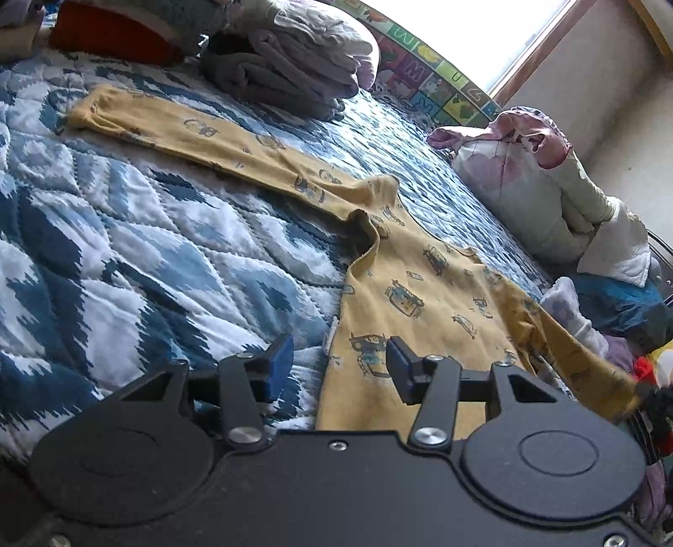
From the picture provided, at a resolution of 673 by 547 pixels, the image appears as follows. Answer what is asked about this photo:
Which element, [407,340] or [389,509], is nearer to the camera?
[389,509]

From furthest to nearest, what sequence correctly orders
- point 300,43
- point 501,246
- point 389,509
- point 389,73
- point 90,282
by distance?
point 389,73
point 501,246
point 300,43
point 90,282
point 389,509

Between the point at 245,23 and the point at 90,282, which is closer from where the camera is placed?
the point at 90,282

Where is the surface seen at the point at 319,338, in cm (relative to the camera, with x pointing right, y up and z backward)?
(-1.0, -3.7, -17.1)

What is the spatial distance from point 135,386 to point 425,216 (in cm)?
42.0

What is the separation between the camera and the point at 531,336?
1.057ft

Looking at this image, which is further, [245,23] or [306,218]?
[245,23]

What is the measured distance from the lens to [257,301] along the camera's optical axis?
0.158 meters

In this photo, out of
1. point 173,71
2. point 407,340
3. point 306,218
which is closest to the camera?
point 407,340

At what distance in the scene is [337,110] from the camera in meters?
0.483

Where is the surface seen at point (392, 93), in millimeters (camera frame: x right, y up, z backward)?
(301, 997, -1541)

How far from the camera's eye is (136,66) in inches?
9.84

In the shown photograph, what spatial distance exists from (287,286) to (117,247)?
0.097 m

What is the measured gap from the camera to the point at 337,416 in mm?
139

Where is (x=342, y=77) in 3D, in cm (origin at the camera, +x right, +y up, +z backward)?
(0.6, 28.4, -39.7)

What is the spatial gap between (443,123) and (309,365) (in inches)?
72.24

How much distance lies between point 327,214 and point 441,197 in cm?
38.7

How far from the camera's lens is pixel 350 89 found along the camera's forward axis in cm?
42.0

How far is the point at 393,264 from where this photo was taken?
26.4cm

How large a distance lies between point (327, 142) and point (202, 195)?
25.6 centimetres

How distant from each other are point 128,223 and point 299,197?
5.21 inches

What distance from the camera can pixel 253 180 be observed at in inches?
8.49

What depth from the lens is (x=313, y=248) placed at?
8.52 inches
